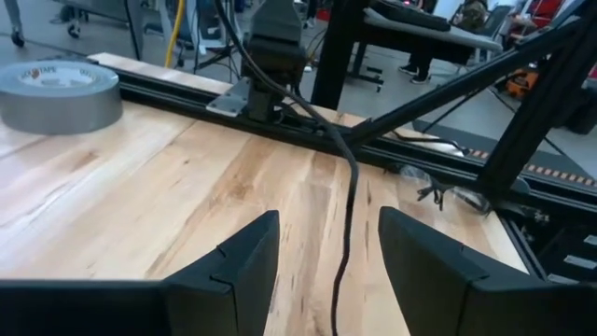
How far left or right should I steer the arm to line up with the spool at (61, 101)? Use inches. Reply in plain English. 11.6 inches to the left to line up with the spool at (61, 101).
how far forward must the claw go to be level with the spool at (61, 101)
Use inches. Tell me briefly. Around 10.4 inches forward.
vertical offset of the spool at (61, 101) from the tool axis in the gripper's frame? Use inches. Answer in a sentence. Jog 0.5 inches up.
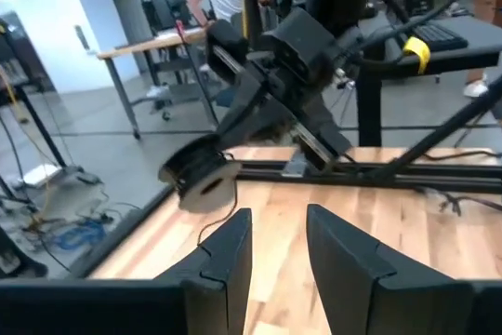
How far left or right should I steer the arm to line up with the small spool at (197, 170)? Use inches. Reply in plain English. 2.3 inches to the left to line up with the small spool at (197, 170).
how far forward must the claw go to be level with the small spool at (197, 170)
Use inches. Tell me briefly. Around 6.2 inches forward.
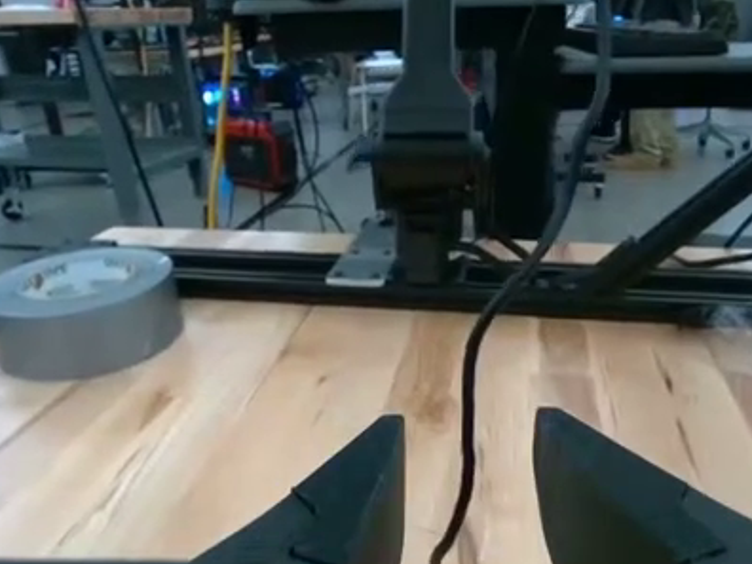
How far left or right should I steer the arm to line up with the spool at (80, 310)? Use inches. Reply in plain English. 9.5 inches to the left to line up with the spool at (80, 310).
how far forward must the claw go to be level with the spool at (80, 310)
Use inches. Tell me briefly. Around 11.7 inches forward.
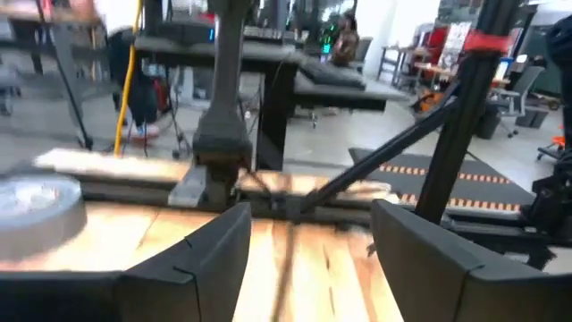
How far left or right should I steer the arm to line up with the tape roll at (42, 207)? Use inches. Reply in plain English. 13.4 inches to the left to line up with the tape roll at (42, 207).
how far forward must the claw go to be level with the tape roll at (42, 207)
Use inches. Tell me briefly. Around 9.6 inches forward.
